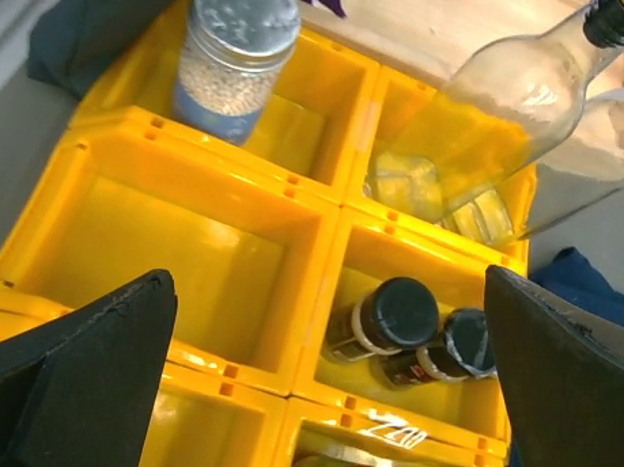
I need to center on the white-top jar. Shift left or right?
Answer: Left.
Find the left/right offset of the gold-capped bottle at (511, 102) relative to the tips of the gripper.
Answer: Right: 9.2 cm.
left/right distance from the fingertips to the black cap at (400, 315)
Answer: Right: 4.1 cm.
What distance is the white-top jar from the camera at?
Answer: 26.8 cm.
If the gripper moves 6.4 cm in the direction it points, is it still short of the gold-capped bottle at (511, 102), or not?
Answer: Yes.
